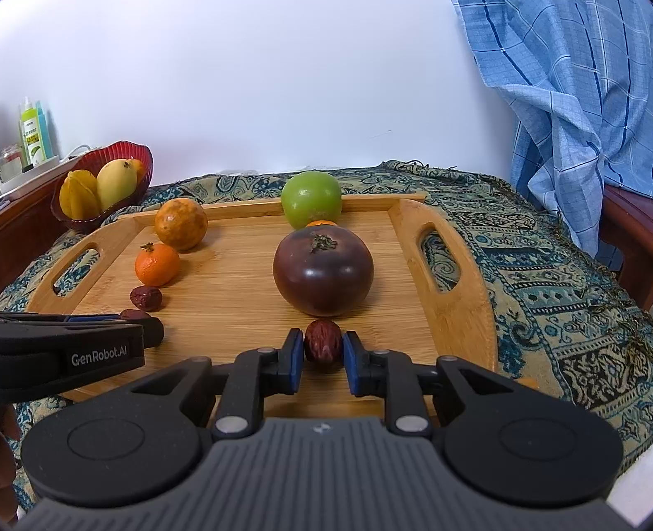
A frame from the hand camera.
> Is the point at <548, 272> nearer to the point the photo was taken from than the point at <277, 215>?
Yes.
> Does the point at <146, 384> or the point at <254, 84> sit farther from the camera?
The point at <254, 84>.
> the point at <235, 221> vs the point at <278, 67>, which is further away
The point at <278, 67>.
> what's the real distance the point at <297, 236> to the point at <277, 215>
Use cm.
Around 14.4 cm.
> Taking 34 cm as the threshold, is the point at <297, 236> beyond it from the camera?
No.
